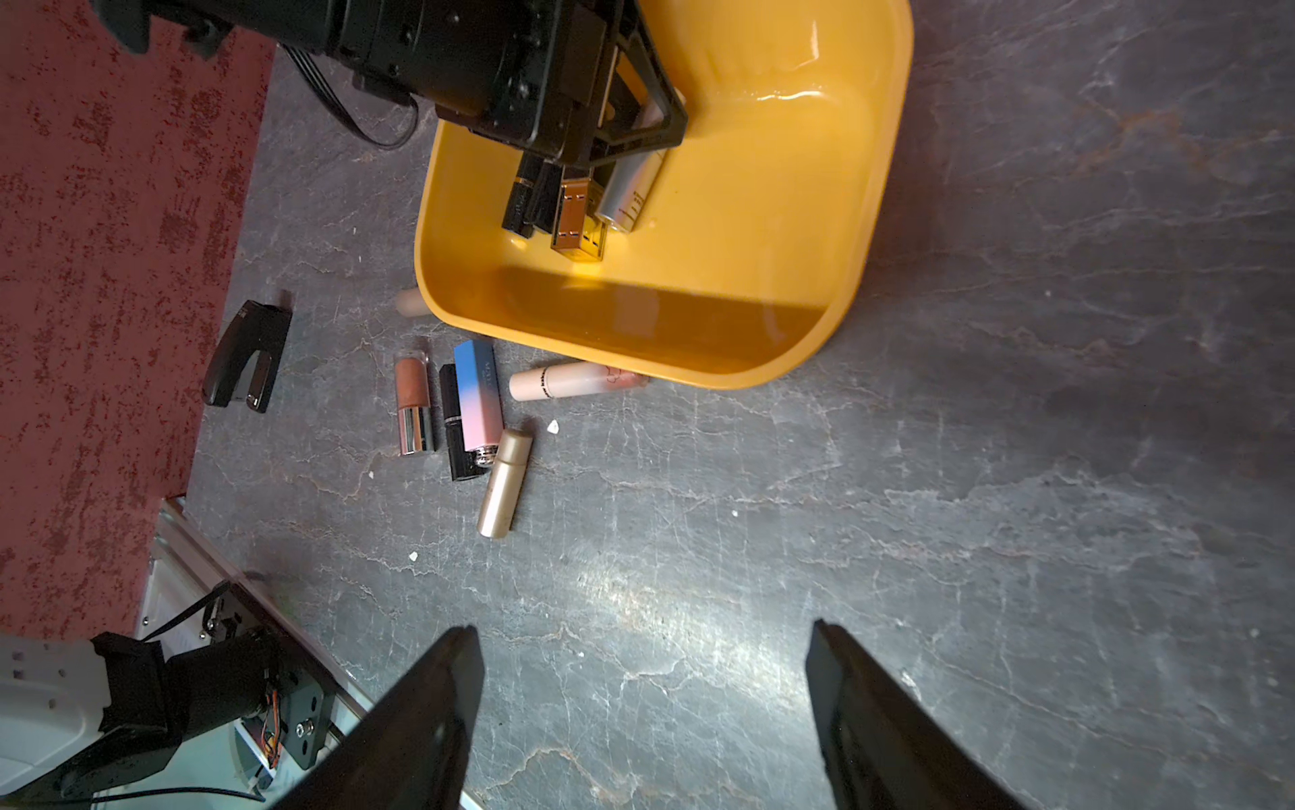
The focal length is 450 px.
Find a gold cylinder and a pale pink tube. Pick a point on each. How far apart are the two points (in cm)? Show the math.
Gold cylinder: pixel (514, 443), depth ≈ 29.0 cm
Pale pink tube: pixel (577, 378), depth ≈ 26.9 cm
Offset in the image plane ≈ 5.7 cm
Depth offset = 29.0 − 26.9 = 2.1 cm
Distance = √(offset in the image plane² + depth offset²) = √(5.7² + 2.1²) = 6.1 cm
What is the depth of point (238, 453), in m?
0.492
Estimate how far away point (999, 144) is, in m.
0.196
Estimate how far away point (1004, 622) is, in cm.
18.3
